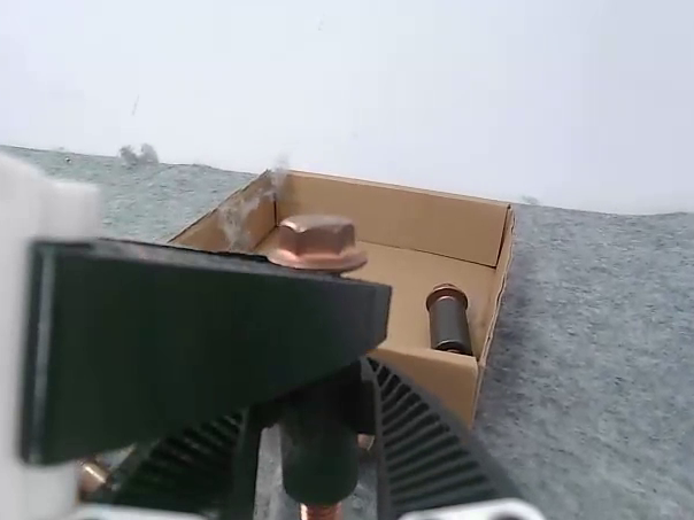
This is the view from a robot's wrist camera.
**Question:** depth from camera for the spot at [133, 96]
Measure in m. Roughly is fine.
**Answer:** It's roughly 0.50 meters from the lens.

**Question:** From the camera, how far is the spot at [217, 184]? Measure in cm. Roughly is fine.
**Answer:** 49 centimeters from the camera.

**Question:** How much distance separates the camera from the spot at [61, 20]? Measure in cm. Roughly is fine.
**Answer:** Looks like 47 centimeters.

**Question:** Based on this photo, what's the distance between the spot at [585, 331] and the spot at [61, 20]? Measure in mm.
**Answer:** The distance is about 507 millimeters.

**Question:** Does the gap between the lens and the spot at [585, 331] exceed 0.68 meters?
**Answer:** no

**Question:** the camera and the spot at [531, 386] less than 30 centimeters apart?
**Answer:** yes

